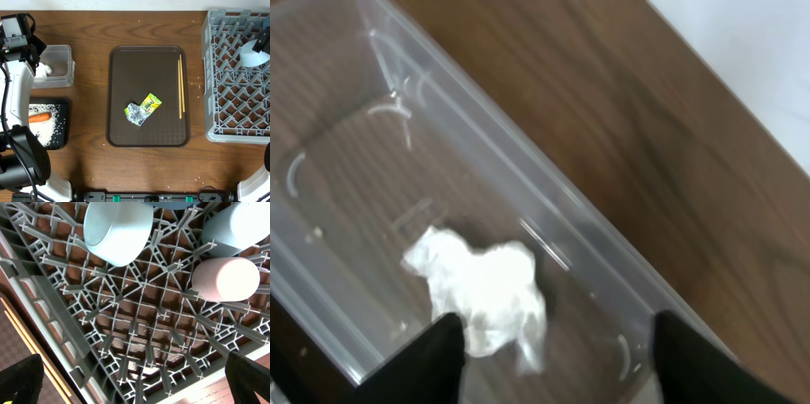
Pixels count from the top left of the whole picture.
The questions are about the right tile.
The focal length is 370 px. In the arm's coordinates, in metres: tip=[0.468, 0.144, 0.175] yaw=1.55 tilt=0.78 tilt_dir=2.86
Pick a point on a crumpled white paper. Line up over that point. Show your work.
Crumpled white paper: pixel (481, 285)
Spot straight below the gripper: (496, 319)
Gap right in the image ≈ -0.010 m
Gap up in the image ≈ 0.022 m
Image right, in the arm's axes = (cos(yaw), sin(yaw)) = (cos(1.55), sin(1.55)) = (0.021, 1.000)
Image up, in the arm's axes = (-sin(yaw), cos(yaw)) = (-1.000, 0.021)
Move = gap right × image right + gap up × image up = -0.010 × (0.021, 1.000) + 0.022 × (-1.000, 0.021) = (-0.022, -0.010) m
Goal = tip + move = (0.468, 0.144) + (-0.022, -0.010) = (0.446, 0.134) m
Distance to move = √((-0.022)² + (-0.010)²) = 0.024 m
Lined up before the move (within 0.02 m)? 0.024 ≥ 0.02, so no
